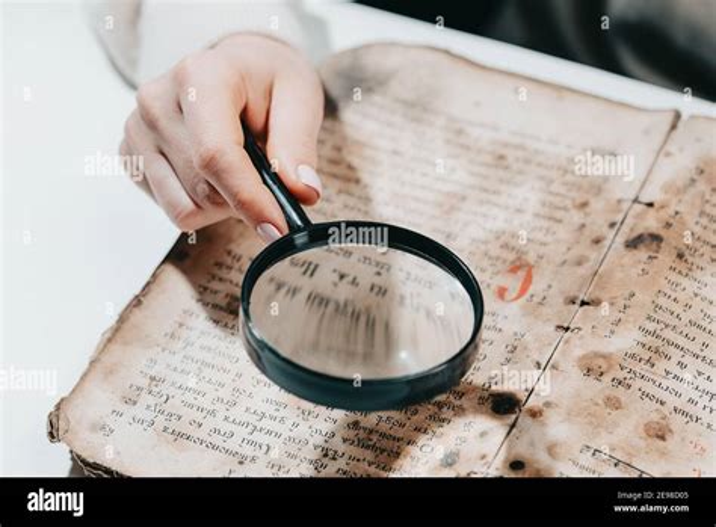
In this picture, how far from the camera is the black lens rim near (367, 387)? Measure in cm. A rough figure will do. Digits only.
50
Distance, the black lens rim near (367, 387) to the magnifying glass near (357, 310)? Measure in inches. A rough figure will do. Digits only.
2
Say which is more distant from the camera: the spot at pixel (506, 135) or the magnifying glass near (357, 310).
spot at pixel (506, 135)
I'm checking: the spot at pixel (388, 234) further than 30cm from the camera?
Yep
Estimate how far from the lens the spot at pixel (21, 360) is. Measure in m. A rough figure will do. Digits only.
0.62
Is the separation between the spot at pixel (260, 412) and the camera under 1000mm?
Yep
